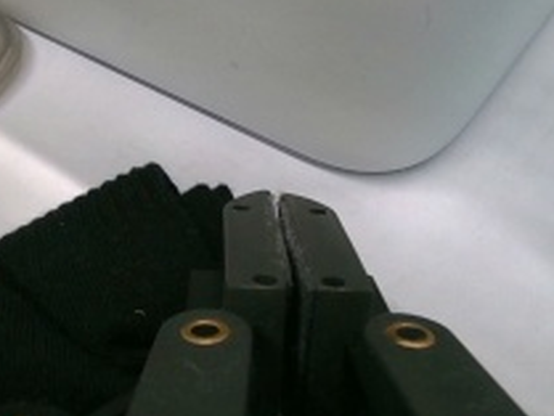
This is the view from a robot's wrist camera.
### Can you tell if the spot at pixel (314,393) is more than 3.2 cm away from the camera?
Yes.

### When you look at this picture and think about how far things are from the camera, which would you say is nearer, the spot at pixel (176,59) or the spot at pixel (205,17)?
The spot at pixel (205,17).

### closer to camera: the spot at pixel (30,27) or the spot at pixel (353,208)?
The spot at pixel (353,208).

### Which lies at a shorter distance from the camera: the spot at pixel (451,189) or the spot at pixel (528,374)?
The spot at pixel (528,374).

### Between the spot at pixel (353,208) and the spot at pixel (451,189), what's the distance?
3 cm.

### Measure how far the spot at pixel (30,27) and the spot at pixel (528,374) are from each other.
21 cm.

